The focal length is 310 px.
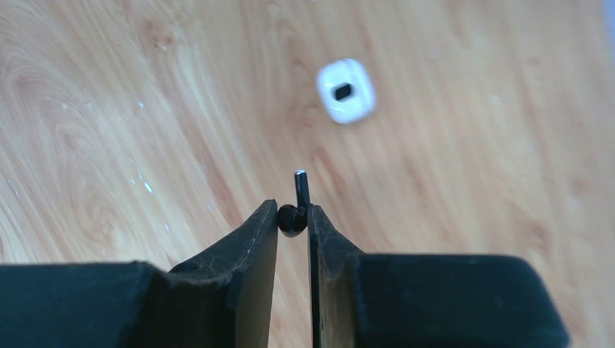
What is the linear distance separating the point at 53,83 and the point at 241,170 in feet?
0.54

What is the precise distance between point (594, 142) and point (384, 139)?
251 mm

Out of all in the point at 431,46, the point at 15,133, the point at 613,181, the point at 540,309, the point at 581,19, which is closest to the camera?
the point at 540,309

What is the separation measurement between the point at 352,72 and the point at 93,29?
215mm

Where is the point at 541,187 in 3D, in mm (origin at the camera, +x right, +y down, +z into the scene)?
(260, 17, 338)

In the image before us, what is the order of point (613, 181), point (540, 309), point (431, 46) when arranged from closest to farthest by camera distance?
1. point (540, 309)
2. point (431, 46)
3. point (613, 181)

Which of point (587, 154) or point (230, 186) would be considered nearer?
point (230, 186)

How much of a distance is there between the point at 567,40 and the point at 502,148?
0.14 meters

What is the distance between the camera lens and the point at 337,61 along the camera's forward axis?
0.29 meters

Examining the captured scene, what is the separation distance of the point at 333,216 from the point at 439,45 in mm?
196

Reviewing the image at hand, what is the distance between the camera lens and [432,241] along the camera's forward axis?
0.32m

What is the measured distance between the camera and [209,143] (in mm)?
274

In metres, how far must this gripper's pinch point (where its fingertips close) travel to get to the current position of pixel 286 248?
0.15

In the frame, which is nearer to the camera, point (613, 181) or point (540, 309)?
point (540, 309)

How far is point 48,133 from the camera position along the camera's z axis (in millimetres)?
251

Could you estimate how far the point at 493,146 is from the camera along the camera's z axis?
1.059 ft

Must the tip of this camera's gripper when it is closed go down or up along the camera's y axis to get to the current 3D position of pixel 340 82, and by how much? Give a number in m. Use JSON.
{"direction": "up", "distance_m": 0.095}

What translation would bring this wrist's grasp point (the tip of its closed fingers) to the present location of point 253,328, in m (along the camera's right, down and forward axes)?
(-0.007, 0.021, -0.071)

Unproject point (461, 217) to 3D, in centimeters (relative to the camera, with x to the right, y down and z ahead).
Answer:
(16.5, 4.7, 32.4)

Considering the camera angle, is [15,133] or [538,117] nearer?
[15,133]

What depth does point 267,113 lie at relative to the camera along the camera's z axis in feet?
0.92

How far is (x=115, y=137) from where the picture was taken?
0.26m

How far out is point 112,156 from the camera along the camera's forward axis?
261 mm

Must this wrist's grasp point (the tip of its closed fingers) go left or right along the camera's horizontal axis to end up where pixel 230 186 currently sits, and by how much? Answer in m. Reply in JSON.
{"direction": "left", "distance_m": 0.061}

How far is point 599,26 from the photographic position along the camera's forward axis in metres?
0.33

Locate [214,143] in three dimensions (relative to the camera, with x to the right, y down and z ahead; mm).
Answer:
(-79, -25, 274)

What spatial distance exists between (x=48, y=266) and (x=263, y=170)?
25.0 cm
